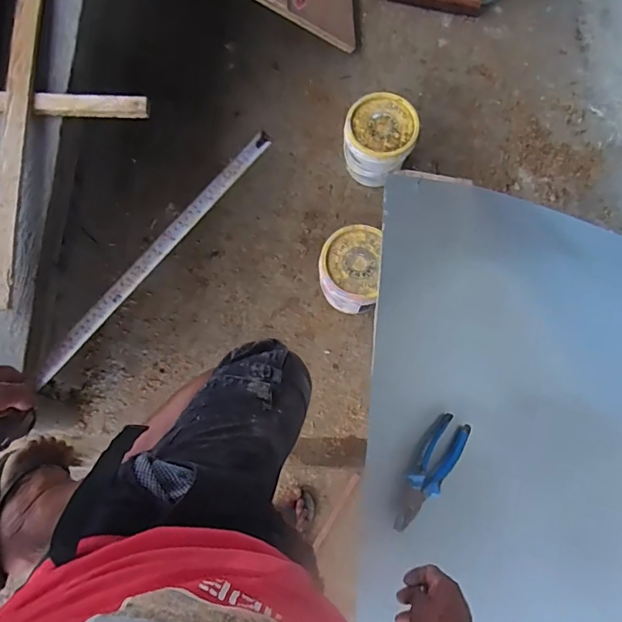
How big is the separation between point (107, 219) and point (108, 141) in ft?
0.721

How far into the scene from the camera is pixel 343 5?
61.38 inches

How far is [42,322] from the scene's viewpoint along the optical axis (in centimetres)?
97.4

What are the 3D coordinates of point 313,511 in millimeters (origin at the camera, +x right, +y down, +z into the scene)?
(7, 532, 1287)

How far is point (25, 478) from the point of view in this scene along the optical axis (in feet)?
2.162

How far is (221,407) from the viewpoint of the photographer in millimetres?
586

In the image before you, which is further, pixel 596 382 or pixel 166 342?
pixel 166 342

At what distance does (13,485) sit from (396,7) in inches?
67.69

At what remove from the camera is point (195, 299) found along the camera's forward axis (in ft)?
4.643

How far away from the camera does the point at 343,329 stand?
55.55 inches

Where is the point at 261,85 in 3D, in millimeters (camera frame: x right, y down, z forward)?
(-157, -725, 1556)

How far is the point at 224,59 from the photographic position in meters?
1.530

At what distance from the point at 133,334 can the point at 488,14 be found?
5.167 feet

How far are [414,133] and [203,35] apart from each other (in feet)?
2.394

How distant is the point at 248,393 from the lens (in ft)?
1.989

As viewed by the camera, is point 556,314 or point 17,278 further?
point 556,314

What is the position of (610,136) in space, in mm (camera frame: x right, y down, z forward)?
(954, -556, 1542)

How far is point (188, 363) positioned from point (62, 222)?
19.25 inches

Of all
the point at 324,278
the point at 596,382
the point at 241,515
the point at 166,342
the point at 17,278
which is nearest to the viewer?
the point at 241,515

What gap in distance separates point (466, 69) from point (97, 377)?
59.15 inches

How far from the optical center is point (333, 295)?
1.265m

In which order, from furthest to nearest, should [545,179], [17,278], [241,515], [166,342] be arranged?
[545,179]
[166,342]
[17,278]
[241,515]
